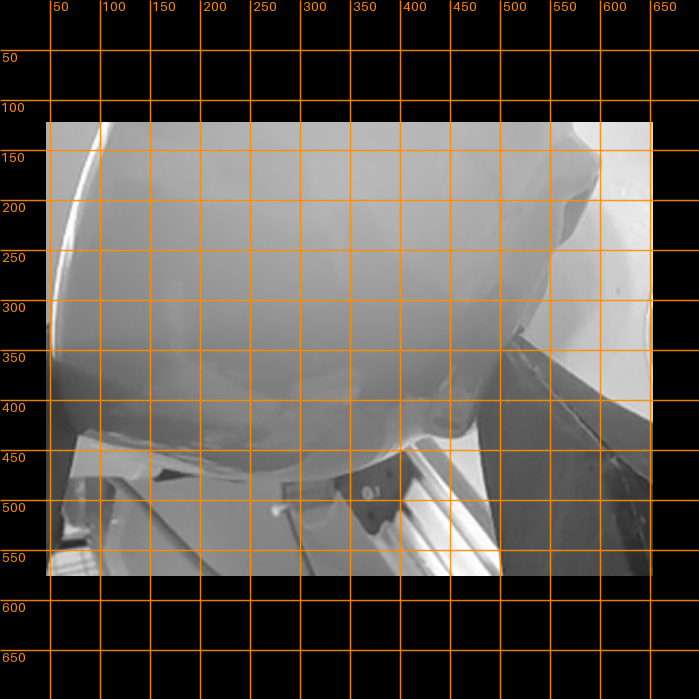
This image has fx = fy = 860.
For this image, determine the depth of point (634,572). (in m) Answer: about 0.082 m
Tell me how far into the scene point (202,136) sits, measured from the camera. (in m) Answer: about 0.102 m
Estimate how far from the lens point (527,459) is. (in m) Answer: about 0.120 m
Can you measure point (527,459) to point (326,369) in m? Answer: about 0.030 m
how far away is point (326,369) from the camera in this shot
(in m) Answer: about 0.118 m
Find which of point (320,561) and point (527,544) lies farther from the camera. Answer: point (320,561)
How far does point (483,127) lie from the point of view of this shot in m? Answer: about 0.116 m
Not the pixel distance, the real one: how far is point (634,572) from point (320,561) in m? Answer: about 0.628 m
